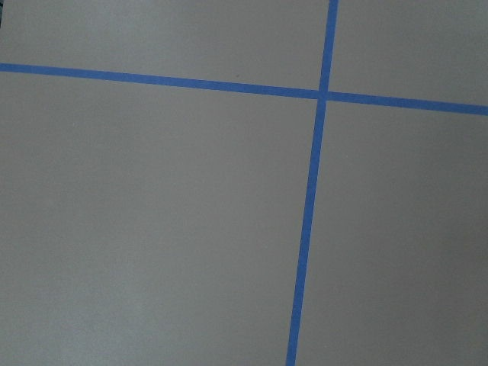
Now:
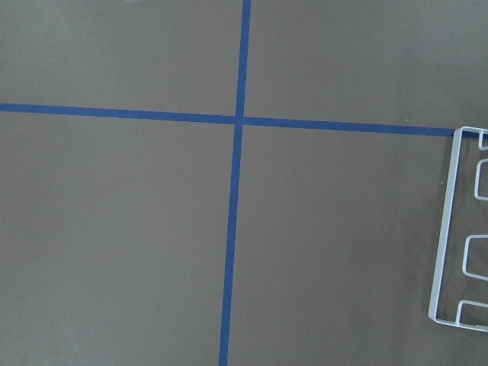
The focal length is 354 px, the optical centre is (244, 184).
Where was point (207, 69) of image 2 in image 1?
[290, 36]
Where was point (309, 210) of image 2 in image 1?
[397, 200]
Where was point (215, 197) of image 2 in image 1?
[291, 179]
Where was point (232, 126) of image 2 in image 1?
[315, 101]
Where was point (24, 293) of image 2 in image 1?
[89, 265]
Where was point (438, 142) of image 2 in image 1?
out of view
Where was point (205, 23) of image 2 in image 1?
out of view
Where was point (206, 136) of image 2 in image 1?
[285, 111]
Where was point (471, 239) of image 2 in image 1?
out of view
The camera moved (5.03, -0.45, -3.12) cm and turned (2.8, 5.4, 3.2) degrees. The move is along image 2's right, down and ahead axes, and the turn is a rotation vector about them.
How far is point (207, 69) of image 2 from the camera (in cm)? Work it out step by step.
In image 1: (290, 36)
Lens distortion: small
Corrected for the turn = (290, 36) rotated by (-2.8, -5.4, -3.2) degrees = (248, 55)
Shift in x = 248 - 207 = 41 px
Pixels from centre = 248 - 244 = 4 px
Depth = (focal length · move right - pixels from centre · move ahead) / shift = (354 · 5.03 - 4 · (-3.12)) / 41 = (1780.62 - (-12.48)) / 41 = 1793.1 / 41 = 43.7 cm
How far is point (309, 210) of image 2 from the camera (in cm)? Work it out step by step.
In image 1: (397, 200)
Lens distortion: small
Corrected for the turn = (397, 200) rotated by (-2.8, -5.4, -3.2) degrees = (360, 209)
Shift in x = 360 - 309 = 51 px
Pixels from centre = 360 - 244 = 116 px
Depth = (focal length · move right - pixels from centre · move ahead) / shift = (354 · 5.03 - 116 · (-3.12)) / 51 = (1780.62 - (-361.92)) / 51 = 2142.54 / 51 = 42.0 cm
